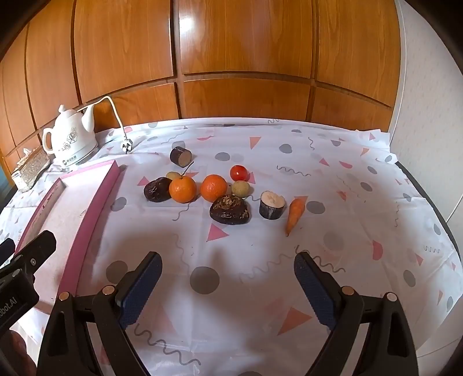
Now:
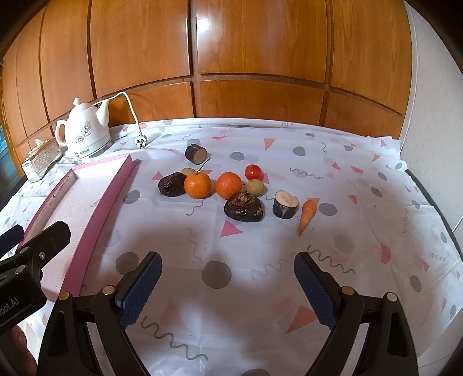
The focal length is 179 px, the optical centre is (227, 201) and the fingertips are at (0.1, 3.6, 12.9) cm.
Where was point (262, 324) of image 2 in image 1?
[252, 328]
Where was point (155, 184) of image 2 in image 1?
[141, 190]
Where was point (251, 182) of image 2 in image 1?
[236, 183]
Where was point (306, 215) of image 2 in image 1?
[294, 215]
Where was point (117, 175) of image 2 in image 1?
[104, 182]
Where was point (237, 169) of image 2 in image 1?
[222, 171]
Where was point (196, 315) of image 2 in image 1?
[186, 321]
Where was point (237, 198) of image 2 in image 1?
[222, 201]
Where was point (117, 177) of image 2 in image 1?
[104, 184]
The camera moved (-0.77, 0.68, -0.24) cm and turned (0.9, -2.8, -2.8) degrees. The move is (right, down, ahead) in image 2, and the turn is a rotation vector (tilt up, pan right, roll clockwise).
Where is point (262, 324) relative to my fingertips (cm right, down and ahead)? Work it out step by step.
Same point in image 1: (252, 328)
Lens distortion: too large to triangulate
Depth ≈ 12.7 cm
Right of the camera ≈ 3.0 cm
Down from the camera ≈ 10.8 cm
Offset = (right, down, depth) - fingertips = (3.0, 10.8, 12.7) - (0.1, 3.6, 12.9) = (2.9, 7.2, -0.2) cm
Is that point where the fingertips would close? no
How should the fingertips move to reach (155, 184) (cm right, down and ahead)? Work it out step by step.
Same point in image 1: (141, 190)
Lens distortion: small
Without the rotation = (141, 190) rotated by (-0.9, 2.8, 2.8) degrees = (152, 189)
Shift in y = 189 - 184 = 5 px, too small to triangulate
Depth ≈ 28.0 cm
Right of the camera ≈ -12.0 cm
Down from the camera ≈ -2.9 cm
Offset = (right, down, depth) - fingertips = (-12.0, -2.9, 28.0) - (0.1, 3.6, 12.9) = (-12.1, -6.5, 15.1) cm
Is that point where the fingertips would close? no
